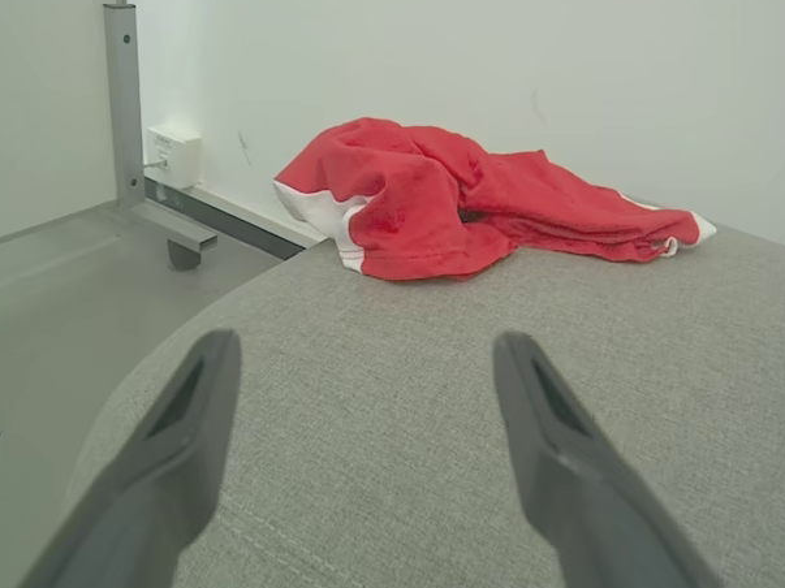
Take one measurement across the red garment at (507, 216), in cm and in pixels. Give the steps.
Real size ≈ 29.8 cm
Edge pixels: (274, 184), (697, 243)
Size in pixels = √((697 - 274)² + (243 - 184)²) = 427 px
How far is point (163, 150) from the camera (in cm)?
108.8
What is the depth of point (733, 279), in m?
0.412
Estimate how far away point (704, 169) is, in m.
0.687
